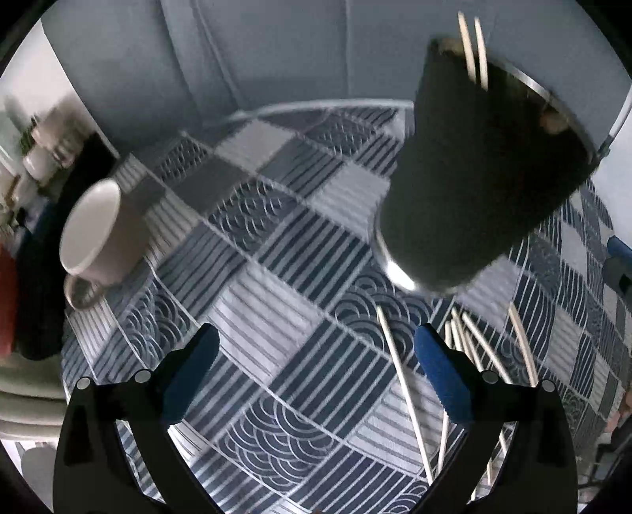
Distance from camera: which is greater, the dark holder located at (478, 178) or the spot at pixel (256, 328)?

spot at pixel (256, 328)

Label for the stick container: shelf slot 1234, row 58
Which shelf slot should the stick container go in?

The stick container should go in shelf slot 1234.

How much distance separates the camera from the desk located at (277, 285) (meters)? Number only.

0.202

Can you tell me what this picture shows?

A gripper with two dark fingers reaches over a patterned blue-grey and white cloth with loose pale sticks, a dark cylindrical container holding more sticks, and a light-coloured mug.

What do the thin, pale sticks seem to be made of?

They seem to be made of wood or bamboo.

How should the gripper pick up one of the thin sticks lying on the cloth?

Gently pinch it across its middle.

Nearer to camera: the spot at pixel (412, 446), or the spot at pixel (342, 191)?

spot at pixel (412, 446)

